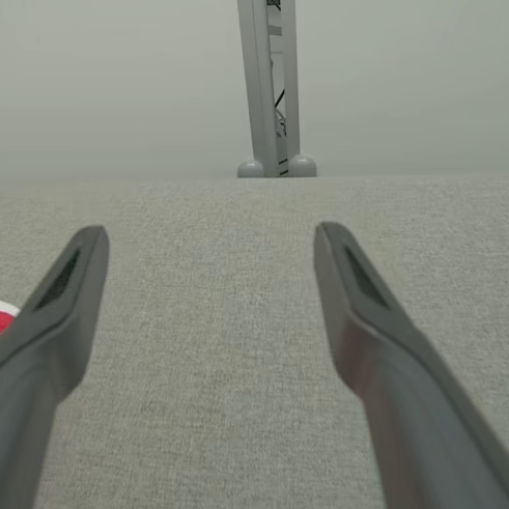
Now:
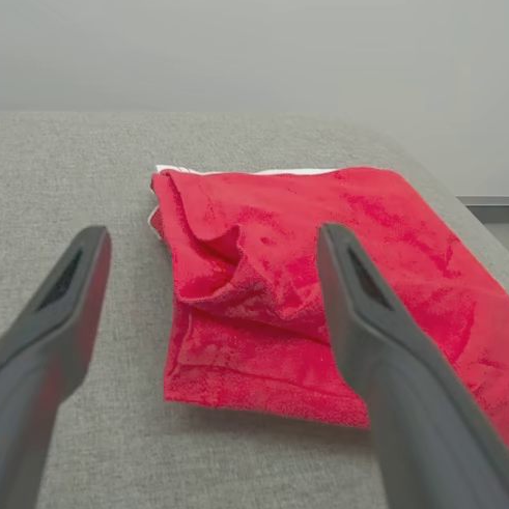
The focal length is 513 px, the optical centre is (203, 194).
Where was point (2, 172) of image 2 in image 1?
[432, 233]
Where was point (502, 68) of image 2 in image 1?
out of view
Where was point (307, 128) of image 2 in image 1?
out of view
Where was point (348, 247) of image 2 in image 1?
on the gripper
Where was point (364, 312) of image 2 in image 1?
on the gripper
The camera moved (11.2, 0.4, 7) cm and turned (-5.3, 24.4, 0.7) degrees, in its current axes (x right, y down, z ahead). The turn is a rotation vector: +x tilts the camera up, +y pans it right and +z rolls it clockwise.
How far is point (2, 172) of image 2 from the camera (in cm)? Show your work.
Match in image 1: (432, 233)
Lens distortion: small
Without the rotation = (432, 233) rotated by (5.3, -24.4, -0.7) degrees = (200, 182)
Parallax in x = 200 - 2 = 198 px
Pixels from centre = 200 - 203 = -3 px
Depth = (focal length * move right - pixels from centre * move ahead) / parallax = (513 * 11.2 - (-3) * 7) / 198 = (5745.6 - (-21)) / 198 = 5766.6 / 198 = 29.1 cm
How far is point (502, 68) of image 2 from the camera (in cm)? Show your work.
Match in image 1: out of view, so can't triangulate
Depth: about 72.6 cm
